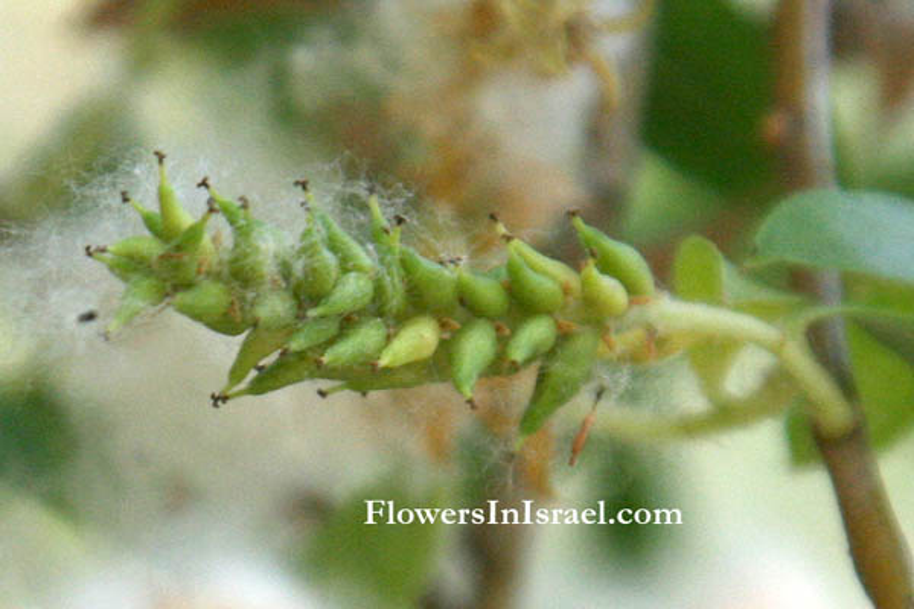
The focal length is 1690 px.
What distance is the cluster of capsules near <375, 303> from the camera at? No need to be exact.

10 cm.

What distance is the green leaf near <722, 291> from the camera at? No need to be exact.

12 cm.

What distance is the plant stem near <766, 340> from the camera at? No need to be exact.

11 cm.

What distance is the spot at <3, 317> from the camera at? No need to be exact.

11 cm.

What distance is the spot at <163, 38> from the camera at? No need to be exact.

17 cm.

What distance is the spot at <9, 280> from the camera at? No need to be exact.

11 cm.

